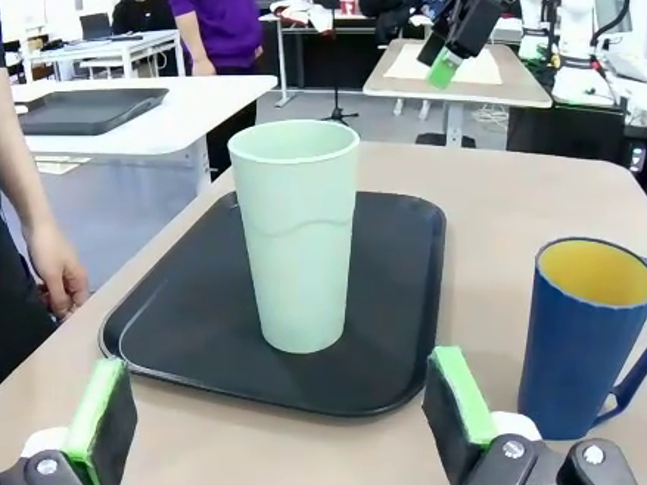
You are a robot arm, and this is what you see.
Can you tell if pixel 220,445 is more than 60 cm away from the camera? No.
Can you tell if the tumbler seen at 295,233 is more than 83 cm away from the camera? No.
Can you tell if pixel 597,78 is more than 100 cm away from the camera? Yes.
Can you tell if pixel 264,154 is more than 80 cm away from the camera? No.
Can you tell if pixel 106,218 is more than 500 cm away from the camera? No.
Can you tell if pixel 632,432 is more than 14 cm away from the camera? Yes.
